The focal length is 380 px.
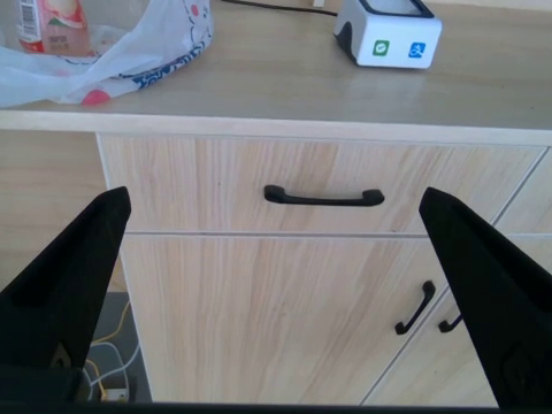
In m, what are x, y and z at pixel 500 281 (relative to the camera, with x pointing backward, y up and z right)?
(-0.092, -0.018, 0.053)

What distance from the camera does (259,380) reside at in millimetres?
685

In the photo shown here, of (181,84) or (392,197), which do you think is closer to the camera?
(181,84)

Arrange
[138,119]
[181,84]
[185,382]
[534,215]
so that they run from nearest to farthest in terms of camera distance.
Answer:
1. [138,119]
2. [181,84]
3. [534,215]
4. [185,382]

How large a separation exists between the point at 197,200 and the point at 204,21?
193 millimetres

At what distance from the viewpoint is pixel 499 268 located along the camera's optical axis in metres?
0.094

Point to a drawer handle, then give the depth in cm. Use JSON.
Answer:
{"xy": [323, 201], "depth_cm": 37.6}

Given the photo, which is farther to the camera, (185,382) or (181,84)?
(185,382)

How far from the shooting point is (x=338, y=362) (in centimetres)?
66.7

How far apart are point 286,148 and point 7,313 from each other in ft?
0.961

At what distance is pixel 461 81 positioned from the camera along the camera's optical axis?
450 mm

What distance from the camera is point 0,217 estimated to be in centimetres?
94.8

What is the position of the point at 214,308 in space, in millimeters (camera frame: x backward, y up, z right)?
(-513, -141, -84)

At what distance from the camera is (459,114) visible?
377 mm

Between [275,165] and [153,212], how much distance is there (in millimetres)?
134

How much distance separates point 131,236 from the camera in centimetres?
40.0

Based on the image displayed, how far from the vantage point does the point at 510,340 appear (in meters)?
0.087

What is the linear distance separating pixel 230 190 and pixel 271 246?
98 millimetres
